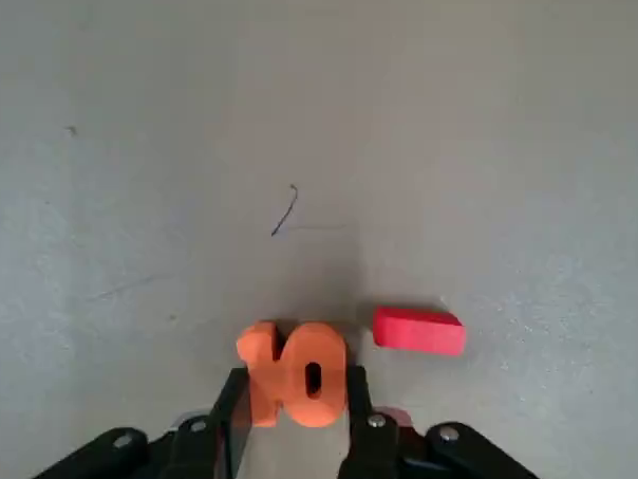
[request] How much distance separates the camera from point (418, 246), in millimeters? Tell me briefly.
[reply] Around 150mm.
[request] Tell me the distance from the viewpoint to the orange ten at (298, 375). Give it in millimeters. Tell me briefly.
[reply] 148mm, roughly.
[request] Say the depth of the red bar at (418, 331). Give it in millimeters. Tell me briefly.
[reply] Looks like 143mm.
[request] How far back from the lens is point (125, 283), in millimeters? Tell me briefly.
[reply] Depth: 160mm.
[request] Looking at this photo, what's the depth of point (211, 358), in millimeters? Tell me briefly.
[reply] Looks like 161mm.
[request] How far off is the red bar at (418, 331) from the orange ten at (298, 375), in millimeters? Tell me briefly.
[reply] Straight line: 46mm.
